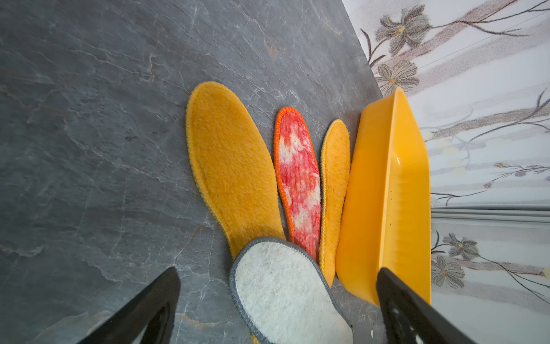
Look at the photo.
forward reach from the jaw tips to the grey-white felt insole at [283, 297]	46 mm
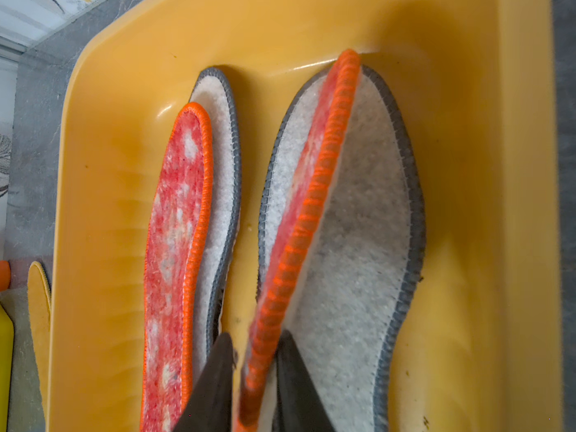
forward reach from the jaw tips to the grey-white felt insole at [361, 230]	43 mm
